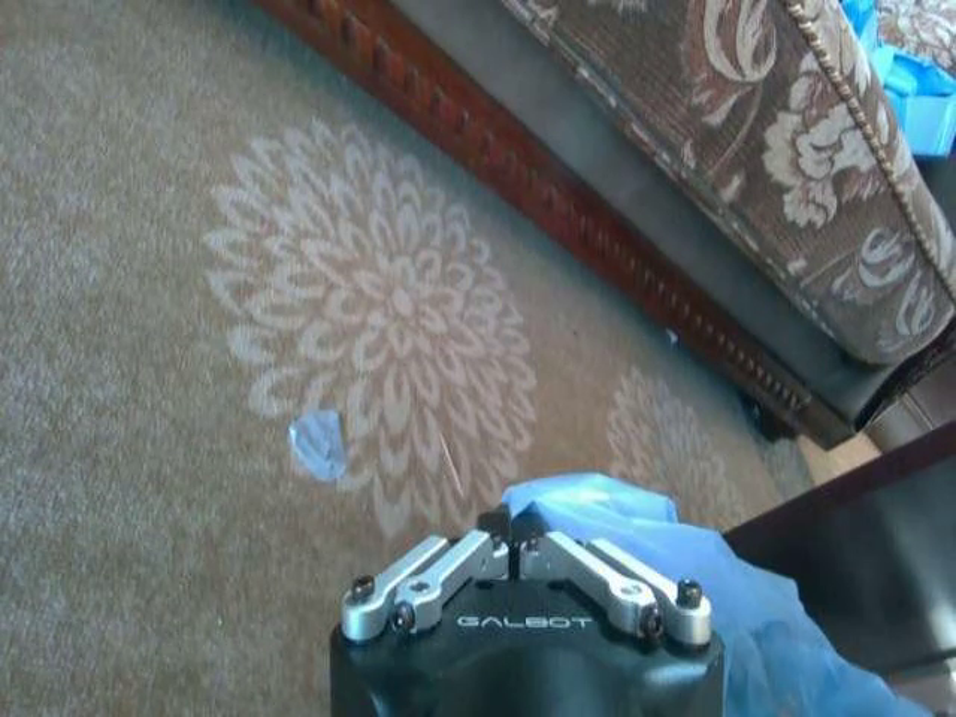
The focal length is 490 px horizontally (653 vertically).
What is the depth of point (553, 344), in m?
0.790
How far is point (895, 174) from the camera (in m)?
0.679
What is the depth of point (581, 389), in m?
0.797
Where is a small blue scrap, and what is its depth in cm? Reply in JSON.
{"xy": [317, 444], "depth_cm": 46.4}
